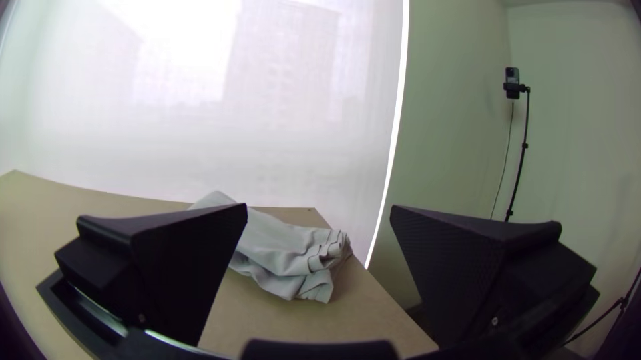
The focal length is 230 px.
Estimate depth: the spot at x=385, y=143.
72.7 cm
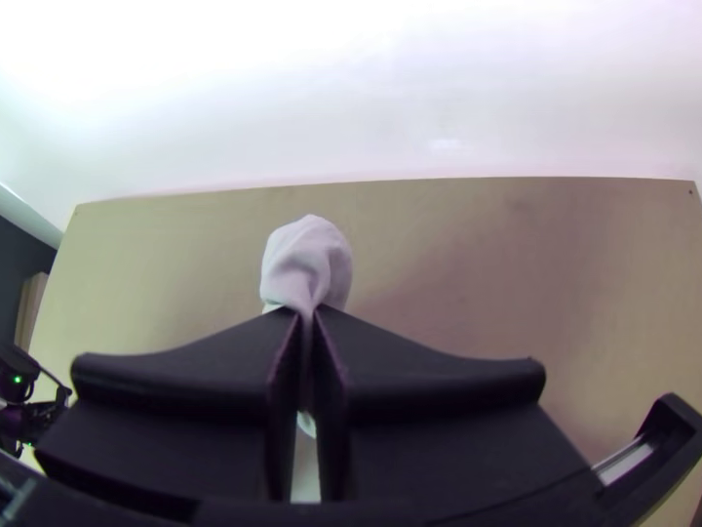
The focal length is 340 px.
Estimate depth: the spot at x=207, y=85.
31.3 cm
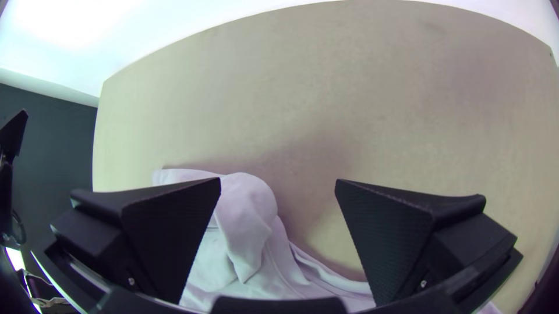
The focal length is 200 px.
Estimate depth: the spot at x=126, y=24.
26.4 cm
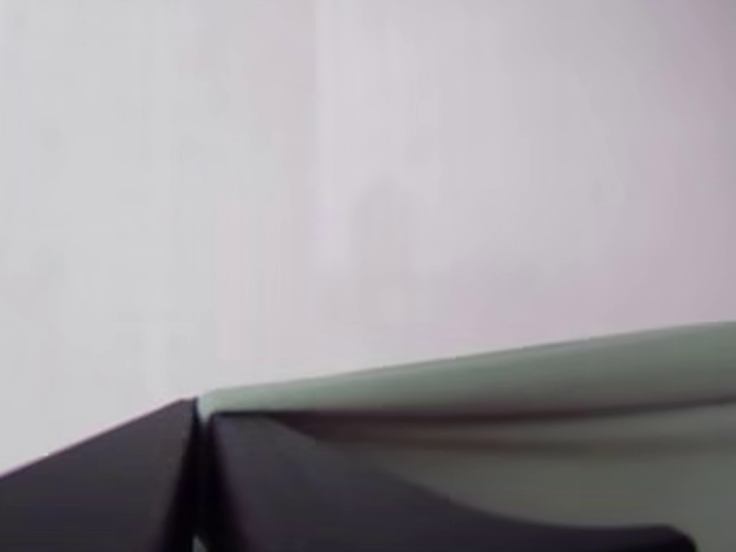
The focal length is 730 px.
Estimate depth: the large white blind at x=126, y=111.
46.2 cm
